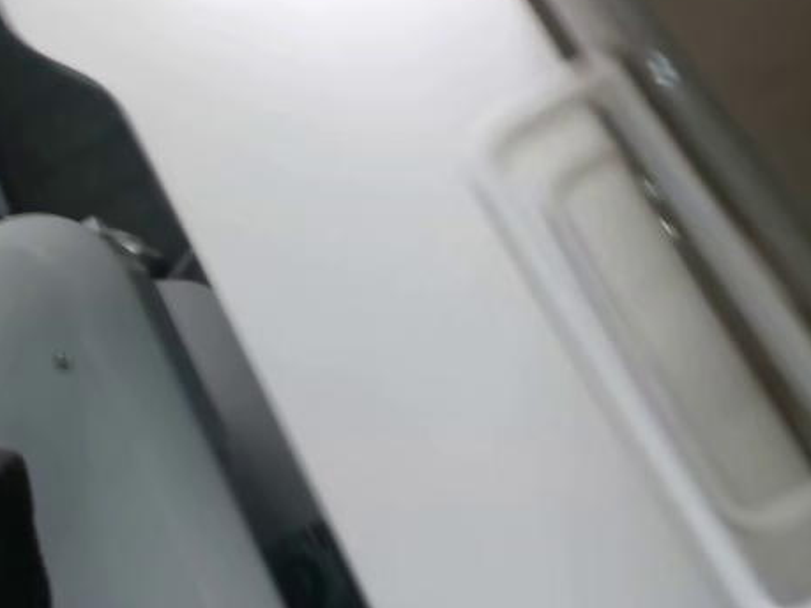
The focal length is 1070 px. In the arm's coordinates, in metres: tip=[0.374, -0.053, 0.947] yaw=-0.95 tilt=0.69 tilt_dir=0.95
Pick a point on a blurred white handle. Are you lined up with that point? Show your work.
Blurred white handle: at (649, 361)
Where the gripper would land if lowered straight down: (595, 474)
Gap right in the image ≈ 0.018 m
Gap up in the image ≈ 0.034 m
Image right, in the arm's axes = (cos(yaw), sin(yaw)) = (cos(-0.95), sin(-0.95)) = (0.582, -0.813)
Image up, in the arm's axes = (-sin(yaw), cos(yaw)) = (0.813, 0.582)
Move = gap right · image right + gap up · image up = 0.018 · (0.582, -0.813) + 0.034 · (0.813, 0.582) = (0.038, 0.005) m
Goal = tip + move = (0.374, -0.053) + (0.038, 0.005) = (0.412, -0.048) m
Distance to move = √(0.038² + 0.005²) = 0.038 m
Lined up (within 0.02 m)? 0.038 ≥ 0.02, so no
